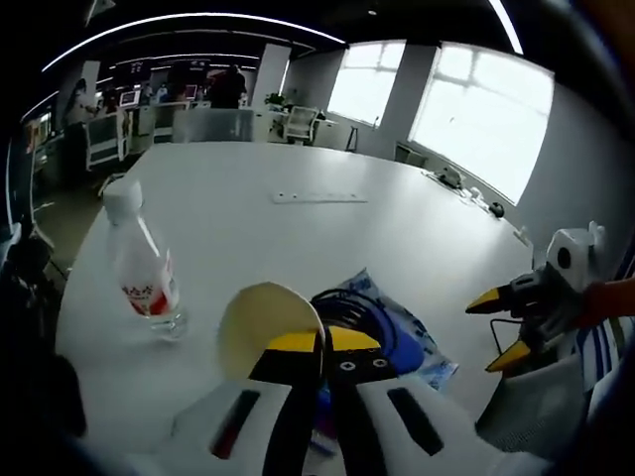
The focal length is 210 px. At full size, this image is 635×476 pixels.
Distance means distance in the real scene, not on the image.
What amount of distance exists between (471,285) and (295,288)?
1.354 ft

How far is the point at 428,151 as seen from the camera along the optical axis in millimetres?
2366

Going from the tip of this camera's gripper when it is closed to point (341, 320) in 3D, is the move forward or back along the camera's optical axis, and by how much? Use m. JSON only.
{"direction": "forward", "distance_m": 0.125}

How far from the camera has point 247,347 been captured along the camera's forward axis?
0.347 feet

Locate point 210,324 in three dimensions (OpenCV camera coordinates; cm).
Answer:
(-13.3, 10.4, 20.4)

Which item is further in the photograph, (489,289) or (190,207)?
(489,289)

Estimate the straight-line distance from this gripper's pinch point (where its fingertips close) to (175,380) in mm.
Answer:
179

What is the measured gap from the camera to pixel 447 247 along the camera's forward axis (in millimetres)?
521

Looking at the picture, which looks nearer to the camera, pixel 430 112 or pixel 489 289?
pixel 489 289

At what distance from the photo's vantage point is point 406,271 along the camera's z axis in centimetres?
38.6

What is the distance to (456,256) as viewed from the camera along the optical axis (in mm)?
495

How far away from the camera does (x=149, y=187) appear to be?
0.386m

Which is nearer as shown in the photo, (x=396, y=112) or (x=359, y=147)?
(x=396, y=112)

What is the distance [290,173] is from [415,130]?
105.68 inches

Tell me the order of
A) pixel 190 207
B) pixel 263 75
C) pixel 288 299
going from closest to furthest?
pixel 288 299 → pixel 190 207 → pixel 263 75

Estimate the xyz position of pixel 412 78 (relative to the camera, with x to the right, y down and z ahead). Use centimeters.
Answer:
(131.6, -236.1, 227.5)

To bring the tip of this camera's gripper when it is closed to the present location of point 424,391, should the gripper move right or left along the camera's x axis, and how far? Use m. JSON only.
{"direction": "right", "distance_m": 0.036}

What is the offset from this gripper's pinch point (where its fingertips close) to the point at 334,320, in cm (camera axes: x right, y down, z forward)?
(1.6, 5.6, 12.4)

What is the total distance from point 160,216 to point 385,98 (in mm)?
3654

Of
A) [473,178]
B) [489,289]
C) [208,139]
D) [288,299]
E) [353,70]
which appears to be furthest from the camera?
[353,70]

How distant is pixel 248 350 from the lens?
0.106 meters

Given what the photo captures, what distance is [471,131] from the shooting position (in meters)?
1.859

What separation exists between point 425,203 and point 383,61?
11.793 feet

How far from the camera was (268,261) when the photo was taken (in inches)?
12.50

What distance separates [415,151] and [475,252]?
2.287 meters

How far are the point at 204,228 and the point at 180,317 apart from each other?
18.3cm

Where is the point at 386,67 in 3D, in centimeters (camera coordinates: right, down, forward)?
(108.6, -294.9, 266.9)
